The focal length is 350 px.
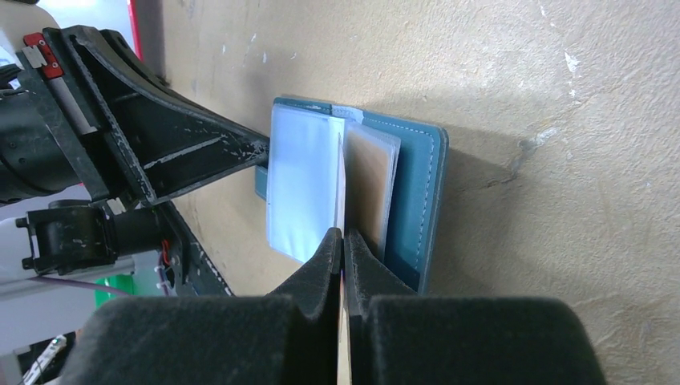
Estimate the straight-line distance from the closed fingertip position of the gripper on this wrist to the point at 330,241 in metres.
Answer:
0.028

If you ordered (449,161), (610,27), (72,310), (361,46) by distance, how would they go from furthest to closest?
1. (72,310)
2. (361,46)
3. (449,161)
4. (610,27)

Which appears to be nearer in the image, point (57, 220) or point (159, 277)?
point (57, 220)

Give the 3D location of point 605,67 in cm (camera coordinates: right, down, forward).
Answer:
(7.3, -3.7, 9.7)

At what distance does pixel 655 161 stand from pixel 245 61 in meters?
0.249

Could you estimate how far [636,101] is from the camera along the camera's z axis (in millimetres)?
93

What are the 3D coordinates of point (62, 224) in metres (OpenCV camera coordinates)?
(-0.329, 0.030, 0.397)

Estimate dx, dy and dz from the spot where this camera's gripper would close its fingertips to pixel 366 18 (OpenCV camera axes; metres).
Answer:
(0.011, -0.100, 0.013)

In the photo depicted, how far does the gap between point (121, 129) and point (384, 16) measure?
0.153m

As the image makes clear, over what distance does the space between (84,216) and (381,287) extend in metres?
0.461

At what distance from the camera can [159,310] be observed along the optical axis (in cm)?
3.3

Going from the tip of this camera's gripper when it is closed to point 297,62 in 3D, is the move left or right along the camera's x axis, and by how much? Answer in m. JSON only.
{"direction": "left", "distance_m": 0.028}

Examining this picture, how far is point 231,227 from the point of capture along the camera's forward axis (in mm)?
330

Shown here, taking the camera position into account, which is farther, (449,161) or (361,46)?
(361,46)

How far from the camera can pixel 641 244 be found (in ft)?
0.317

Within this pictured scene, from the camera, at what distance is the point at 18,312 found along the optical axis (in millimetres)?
853

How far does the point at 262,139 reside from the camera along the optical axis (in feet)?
0.738

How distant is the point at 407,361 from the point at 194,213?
1.397ft

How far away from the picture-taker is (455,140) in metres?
0.136

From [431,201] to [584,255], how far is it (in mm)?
50

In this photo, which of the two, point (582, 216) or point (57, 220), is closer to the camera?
point (582, 216)

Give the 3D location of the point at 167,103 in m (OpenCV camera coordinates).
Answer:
(-0.103, -0.054, 0.198)

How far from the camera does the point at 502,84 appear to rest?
11.9 cm

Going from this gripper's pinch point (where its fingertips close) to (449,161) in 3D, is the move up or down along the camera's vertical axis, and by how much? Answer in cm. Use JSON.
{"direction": "up", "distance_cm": 3.0}

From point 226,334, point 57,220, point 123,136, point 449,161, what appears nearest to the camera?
point 226,334

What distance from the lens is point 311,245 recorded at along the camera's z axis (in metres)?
0.199

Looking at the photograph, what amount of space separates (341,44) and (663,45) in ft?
0.425
